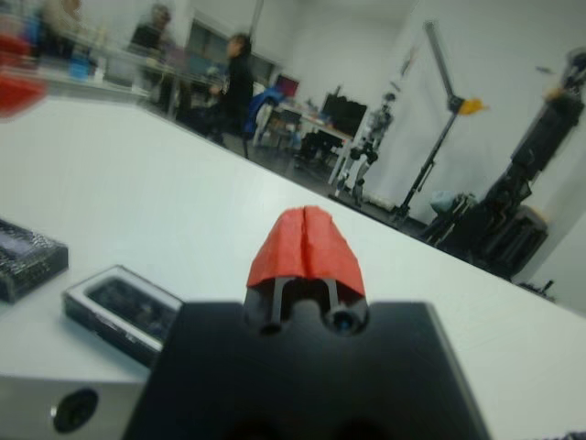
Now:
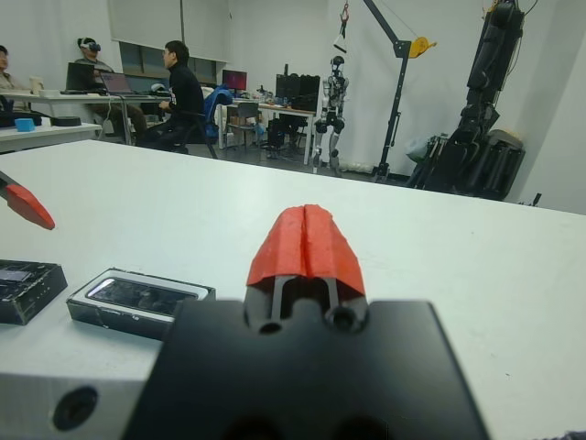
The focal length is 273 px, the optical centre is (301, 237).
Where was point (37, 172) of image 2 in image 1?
[75, 128]
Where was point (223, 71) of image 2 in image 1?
[279, 75]
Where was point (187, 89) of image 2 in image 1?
[240, 82]
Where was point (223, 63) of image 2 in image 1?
[281, 67]
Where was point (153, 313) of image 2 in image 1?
[147, 337]
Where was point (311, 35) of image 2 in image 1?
[371, 65]
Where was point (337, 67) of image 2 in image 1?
[387, 103]
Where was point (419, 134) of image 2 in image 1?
[448, 188]
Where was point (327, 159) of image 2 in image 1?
[351, 186]
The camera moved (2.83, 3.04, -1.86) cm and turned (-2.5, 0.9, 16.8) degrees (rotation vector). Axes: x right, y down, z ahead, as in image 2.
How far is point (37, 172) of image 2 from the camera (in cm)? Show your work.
Same point in image 1: (75, 128)
Lens distortion: small
Corrected for the turn = (75, 128) rotated by (2.5, -0.9, -16.8) degrees = (40, 186)
Disparity in y = 186 - 172 = 14 px
Pixels from centre = 186 - 237 = -51 px
Depth = (focal length * move down - pixels from centre * move ahead) / disparity = (273 * 3.04 - (-51) * (-1.86)) / 14 = (829.92 - 94.86) / 14 = 735.06 / 14 = 52.5 cm
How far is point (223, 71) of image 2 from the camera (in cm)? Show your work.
Same point in image 1: (279, 75)
Lens distortion: small
Corrected for the turn = (279, 75) rotated by (2.5, -0.9, -16.8) degrees = (225, 73)
Disparity in x = 225 - 223 = 2 px, too small to triangulate
Estimated depth ~ 424.2 cm
